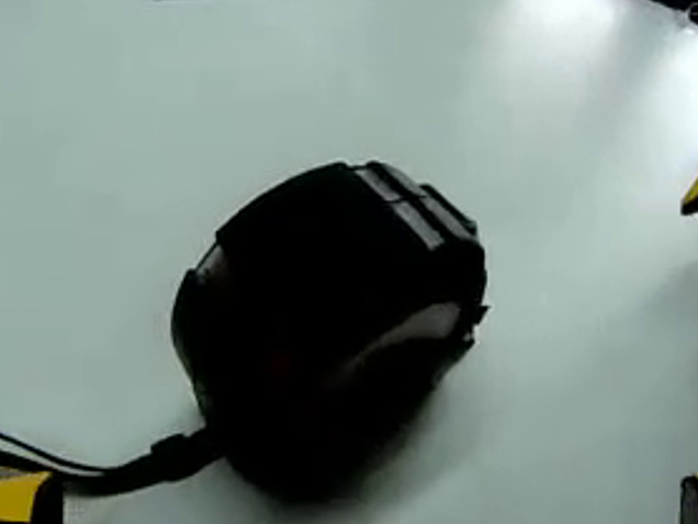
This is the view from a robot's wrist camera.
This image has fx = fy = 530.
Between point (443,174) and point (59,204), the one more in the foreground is point (59,204).
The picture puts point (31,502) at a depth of 8.3cm.
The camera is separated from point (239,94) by 32.6cm.
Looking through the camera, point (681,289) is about 28.1cm away.
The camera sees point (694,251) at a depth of 31.5cm.
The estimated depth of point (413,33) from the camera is 48.7cm.
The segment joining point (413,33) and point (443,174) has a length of 24.7cm.
